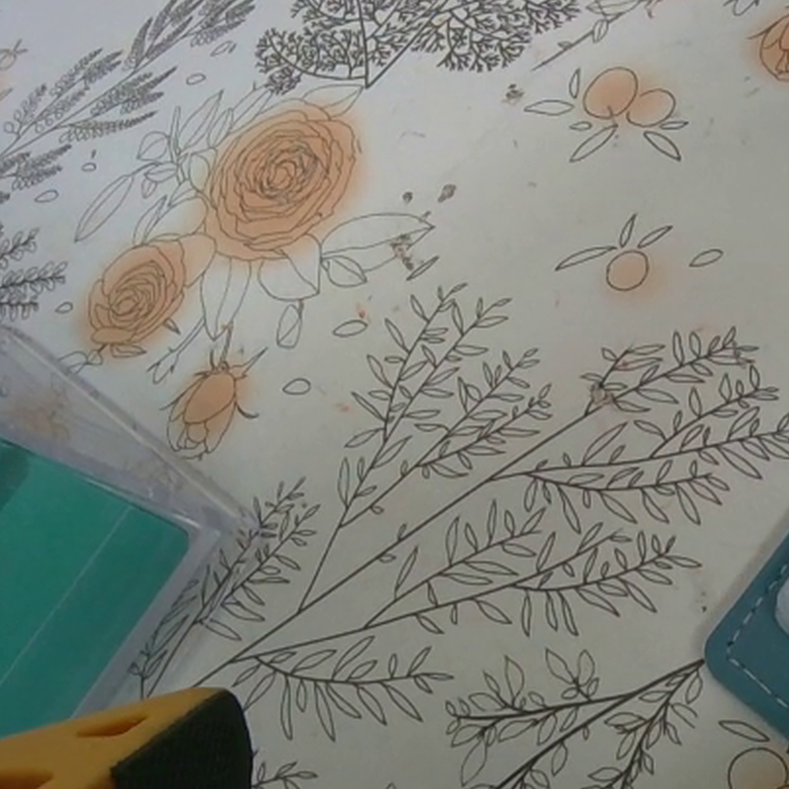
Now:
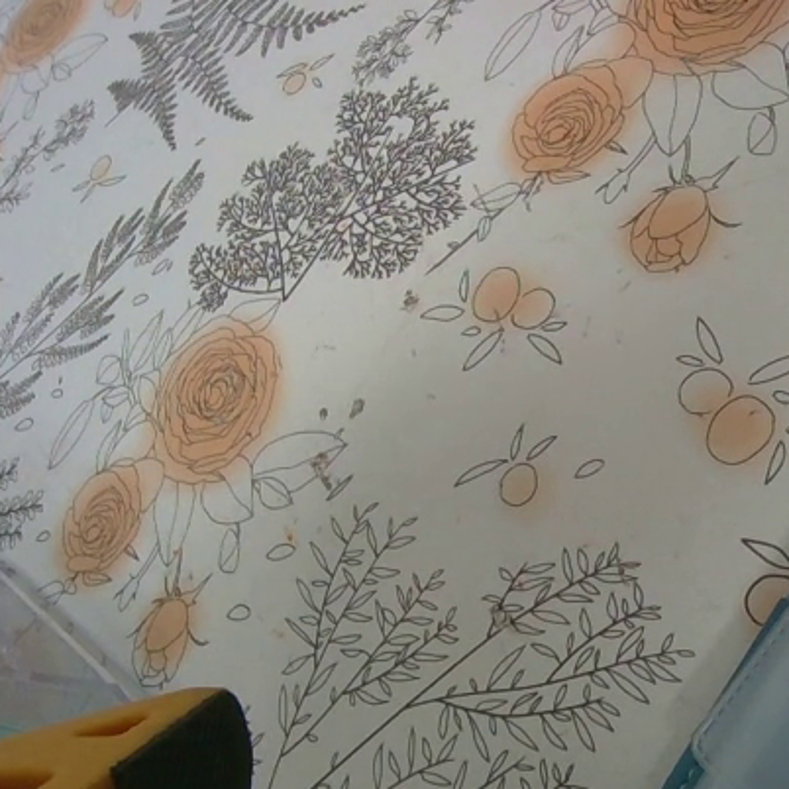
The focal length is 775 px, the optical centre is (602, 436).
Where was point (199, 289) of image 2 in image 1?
[266, 72]
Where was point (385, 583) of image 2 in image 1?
[471, 361]
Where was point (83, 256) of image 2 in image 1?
[128, 33]
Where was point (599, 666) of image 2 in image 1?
[708, 443]
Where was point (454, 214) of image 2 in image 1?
[567, 16]
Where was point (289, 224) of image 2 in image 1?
[377, 15]
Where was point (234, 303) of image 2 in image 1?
[308, 87]
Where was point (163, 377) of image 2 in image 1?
[220, 156]
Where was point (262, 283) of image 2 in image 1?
[341, 70]
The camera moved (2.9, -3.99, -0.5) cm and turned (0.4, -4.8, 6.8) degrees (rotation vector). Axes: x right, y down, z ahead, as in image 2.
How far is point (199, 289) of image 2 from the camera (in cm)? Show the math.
Match in image 1: (266, 72)
Lens distortion: small
With the camera's turn undone = (266, 72) rotated by (-0.4, 4.8, -6.8) degrees = (303, 128)
Shift in y = 128 - 289 = -161 px
Pixels from centre = 128 - 436 = -308 px
Depth = (focal length × move down - pixels from centre × move ahead) / shift = (775 × (-3.99) - (-308) × (-0.5)) / (-161) = (-3092.25 - 154) / (-161) = -3246.25 / (-161) = 20.2 cm
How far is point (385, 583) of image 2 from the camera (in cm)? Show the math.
Match in image 1: (471, 361)
Lens distortion: small
With the camera's turn undone = (471, 361) rotated by (-0.4, 4.8, -6.8) degrees = (529, 379)
Shift in y = 379 - 583 = -204 px
Pixels from centre = 379 - 436 = -57 px
Depth = (focal length × move down - pixels from centre × move ahead) / shift = (775 × (-3.99) - (-57) × (-0.5)) / (-204) = (-3092.25 - 28.5) / (-204) = -3120.75 / (-204) = 15.3 cm
